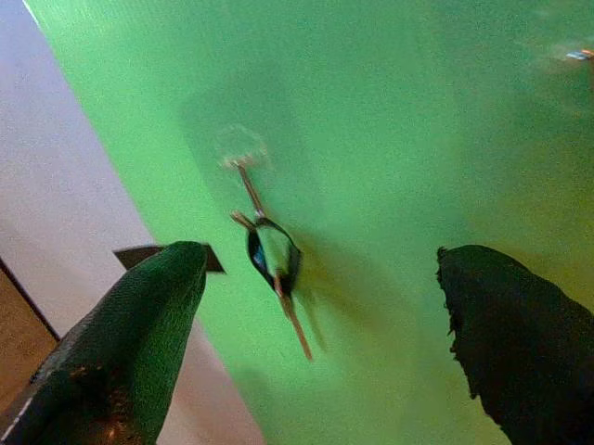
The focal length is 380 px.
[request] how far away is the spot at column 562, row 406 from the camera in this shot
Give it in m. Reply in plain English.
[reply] The spot at column 562, row 406 sits 0.06 m from the camera.
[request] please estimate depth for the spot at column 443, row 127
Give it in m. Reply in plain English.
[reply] The spot at column 443, row 127 lies at roughly 0.10 m from the camera.
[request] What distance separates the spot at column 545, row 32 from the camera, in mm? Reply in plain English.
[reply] From the viewpoint of this photo, the spot at column 545, row 32 is 78 mm away.
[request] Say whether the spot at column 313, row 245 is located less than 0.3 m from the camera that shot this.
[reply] yep
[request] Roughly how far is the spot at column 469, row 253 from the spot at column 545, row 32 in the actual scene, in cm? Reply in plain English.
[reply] The spot at column 469, row 253 and the spot at column 545, row 32 are 5 cm apart.
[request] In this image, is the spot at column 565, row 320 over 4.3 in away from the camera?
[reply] nope
